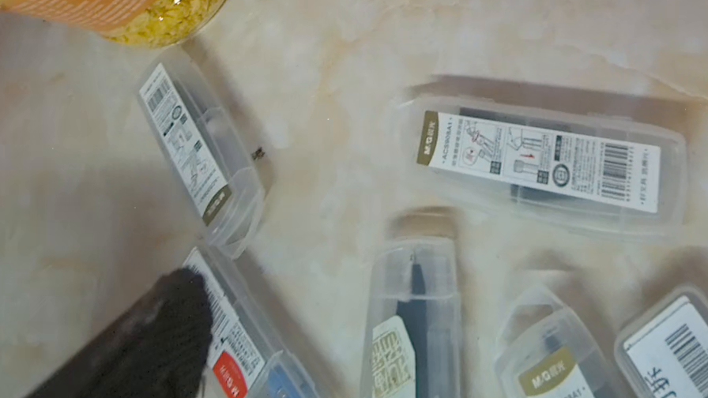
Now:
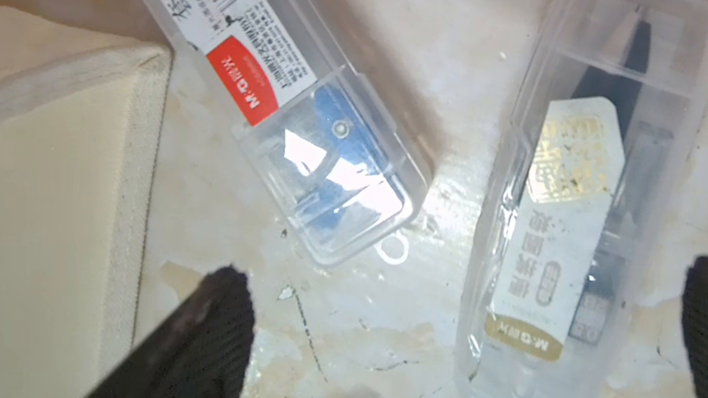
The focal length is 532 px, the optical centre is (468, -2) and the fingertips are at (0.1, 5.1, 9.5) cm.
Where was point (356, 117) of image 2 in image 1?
[290, 384]
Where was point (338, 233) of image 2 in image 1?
out of view
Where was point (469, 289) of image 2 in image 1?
out of view
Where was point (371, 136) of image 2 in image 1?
[299, 394]
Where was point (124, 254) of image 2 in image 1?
out of view
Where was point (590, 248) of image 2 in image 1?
out of view
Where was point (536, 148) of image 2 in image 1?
[372, 365]
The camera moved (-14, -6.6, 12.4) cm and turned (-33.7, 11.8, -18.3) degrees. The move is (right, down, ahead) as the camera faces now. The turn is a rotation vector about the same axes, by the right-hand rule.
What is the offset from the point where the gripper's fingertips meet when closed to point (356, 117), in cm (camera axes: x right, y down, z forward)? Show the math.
Same point in image 1: (290, 384)
Lens distortion: small
Without the rotation = (290, 384) rotated by (33.7, -11.8, 18.3) degrees = (143, -42)
Shift in x = 143 − 356 = -213 px
Pixels from centre = 143 − 468 = -325 px
Depth = (focal length × move right − pixels from centre × move ahead) / shift = (532 × (-14) − (-325) × 12.4) / (-213) = (-7448 − (-4030)) / (-213) = -3418 / (-213) = 16.0 cm
Right of the camera ≈ -3.4 cm
Down from the camera ≈ 3.4 cm
From the fingertips = (right, down, depth) − fingertips = (-3.4, 3.4, 16.0) − (0.1, 5.1, 9.5) = (-3.5, -1.7, 6.5) cm
Between the fingers? no
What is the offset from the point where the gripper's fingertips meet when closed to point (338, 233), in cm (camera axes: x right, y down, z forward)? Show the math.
Same point in image 1: out of view, so can't triangulate
Estimated depth ≈ 16.9 cm
Right of the camera ≈ -4.1 cm
Down from the camera ≈ 7.0 cm
From the fingertips = (right, down, depth) − fingertips = (-4.1, 7.0, 16.9) − (0.1, 5.1, 9.5) = (-4.2, 1.9, 7.4) cm
Between the fingers? no
